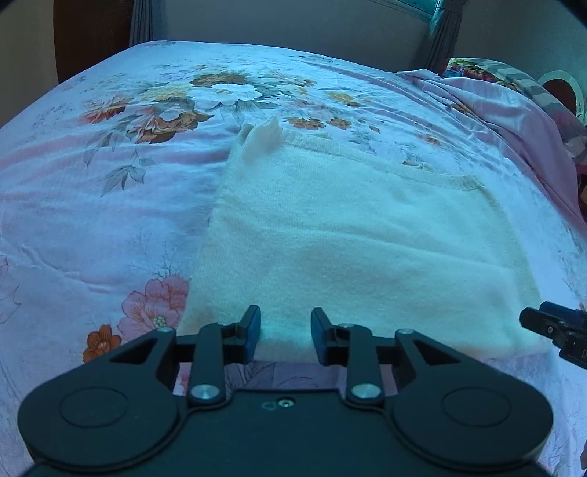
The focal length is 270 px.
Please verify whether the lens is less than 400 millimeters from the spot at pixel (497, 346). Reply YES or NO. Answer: YES
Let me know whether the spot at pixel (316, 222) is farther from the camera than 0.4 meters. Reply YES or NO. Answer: NO
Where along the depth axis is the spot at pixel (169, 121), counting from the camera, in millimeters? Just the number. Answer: 347
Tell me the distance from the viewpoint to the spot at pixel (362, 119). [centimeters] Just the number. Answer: 45.4
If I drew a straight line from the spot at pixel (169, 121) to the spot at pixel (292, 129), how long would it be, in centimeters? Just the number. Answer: 18.2
